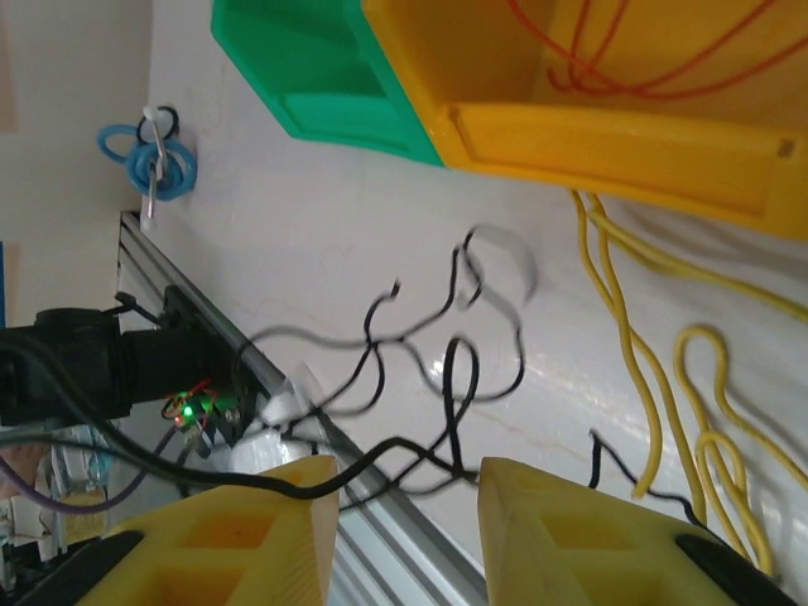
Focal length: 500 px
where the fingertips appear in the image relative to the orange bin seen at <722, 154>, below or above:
below
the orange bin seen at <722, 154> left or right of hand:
right
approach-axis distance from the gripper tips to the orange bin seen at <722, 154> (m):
0.04
